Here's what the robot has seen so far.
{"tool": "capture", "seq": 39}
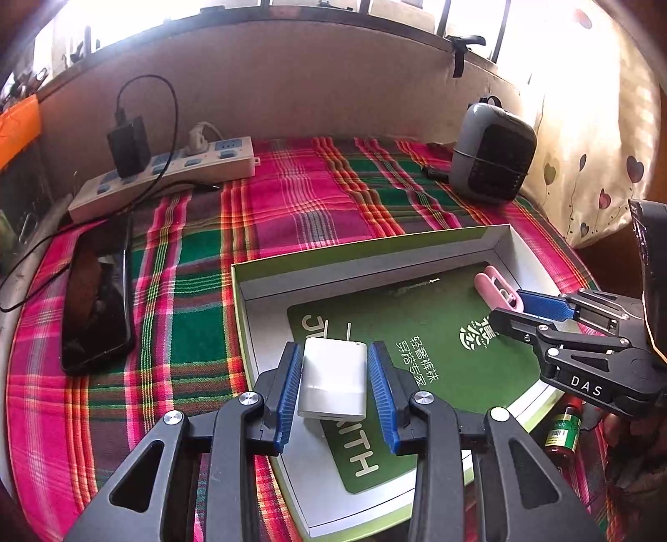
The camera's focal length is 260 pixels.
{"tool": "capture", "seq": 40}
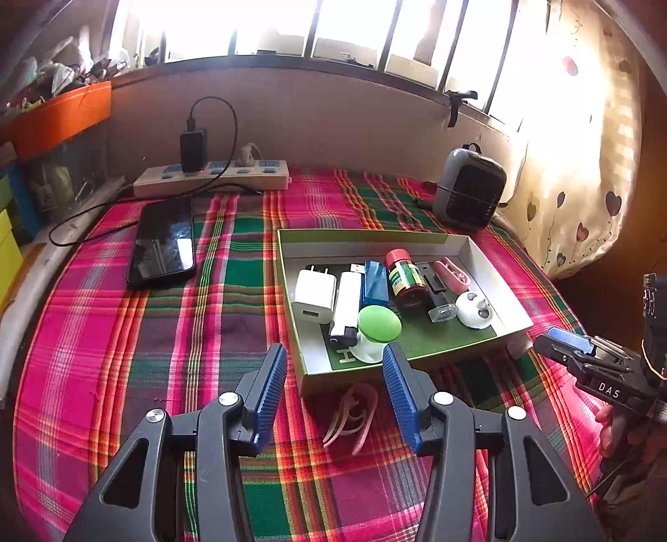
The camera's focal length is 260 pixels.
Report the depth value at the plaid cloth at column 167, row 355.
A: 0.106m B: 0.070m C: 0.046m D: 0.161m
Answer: D: 0.161m
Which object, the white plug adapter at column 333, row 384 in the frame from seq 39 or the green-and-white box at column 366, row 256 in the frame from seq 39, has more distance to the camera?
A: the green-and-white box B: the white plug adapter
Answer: A: the green-and-white box
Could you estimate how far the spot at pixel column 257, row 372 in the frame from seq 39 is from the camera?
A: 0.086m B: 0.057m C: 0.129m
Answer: C: 0.129m
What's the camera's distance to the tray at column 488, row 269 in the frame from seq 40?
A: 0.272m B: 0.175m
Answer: A: 0.272m
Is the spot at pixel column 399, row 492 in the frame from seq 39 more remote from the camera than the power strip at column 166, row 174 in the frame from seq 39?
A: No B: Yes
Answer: A: No
